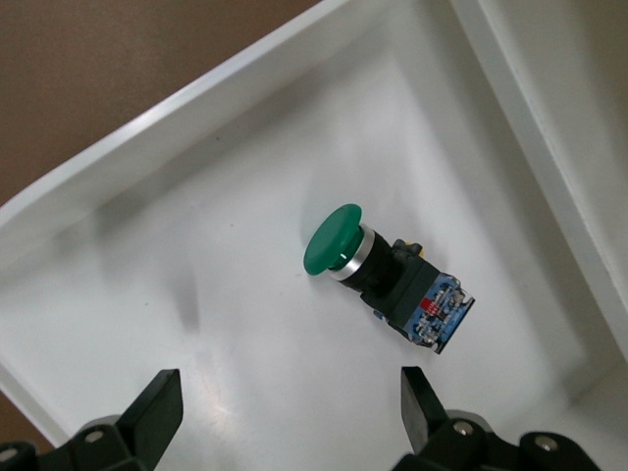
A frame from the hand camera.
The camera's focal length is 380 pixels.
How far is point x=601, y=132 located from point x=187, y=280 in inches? 7.7 inches
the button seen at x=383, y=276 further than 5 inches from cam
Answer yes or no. yes
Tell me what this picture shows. A green push button with a black body and a blue contact block lies in a white tray, with two black gripper fingers at the bottom edge.
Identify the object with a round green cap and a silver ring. A green push button switch
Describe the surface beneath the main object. It is lying on the smooth white floor of a shallow tray or box with raised sides.
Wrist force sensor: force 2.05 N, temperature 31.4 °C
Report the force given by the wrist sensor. The wrist sensor gives a force of 2.05 N.
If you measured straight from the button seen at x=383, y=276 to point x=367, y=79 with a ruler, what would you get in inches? 3.9 inches
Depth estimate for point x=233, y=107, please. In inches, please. 6.7 inches
